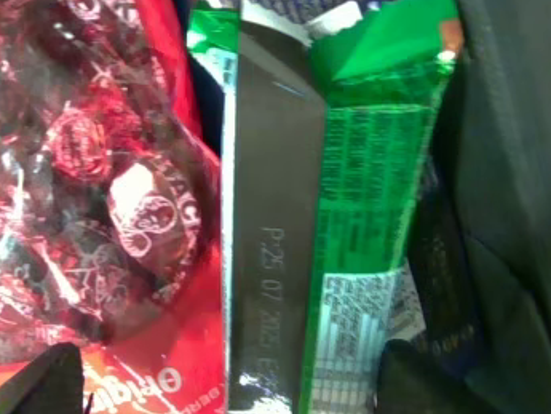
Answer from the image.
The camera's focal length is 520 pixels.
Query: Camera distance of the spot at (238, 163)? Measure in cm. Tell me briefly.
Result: Around 7.4 centimetres.
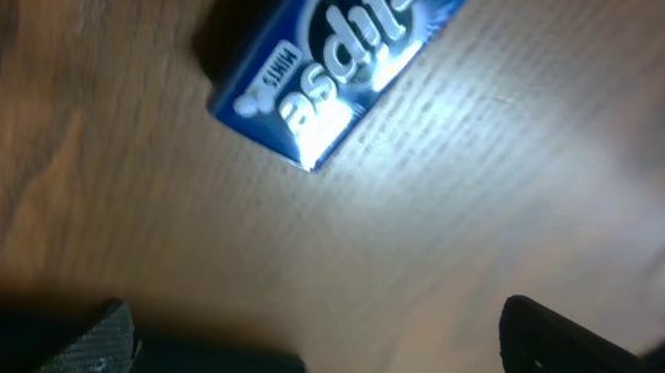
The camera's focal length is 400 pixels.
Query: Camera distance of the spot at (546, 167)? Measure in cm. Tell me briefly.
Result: Around 16.7 centimetres.
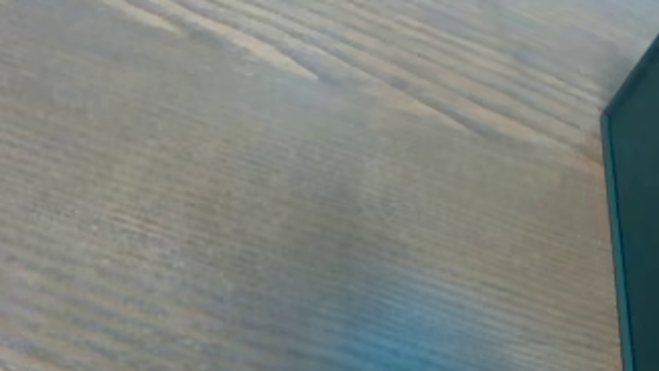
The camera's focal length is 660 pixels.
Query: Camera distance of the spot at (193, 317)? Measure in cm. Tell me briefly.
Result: Around 22.1 centimetres.
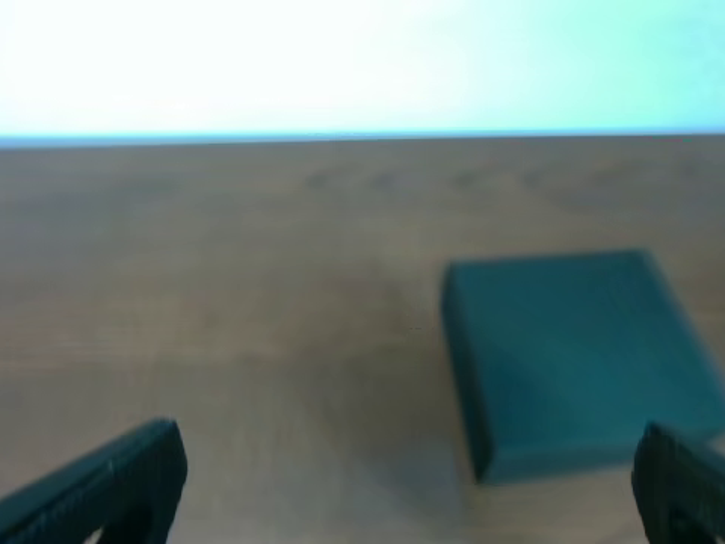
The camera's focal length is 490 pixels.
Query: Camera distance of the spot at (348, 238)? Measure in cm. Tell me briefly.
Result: Around 58.0 centimetres.
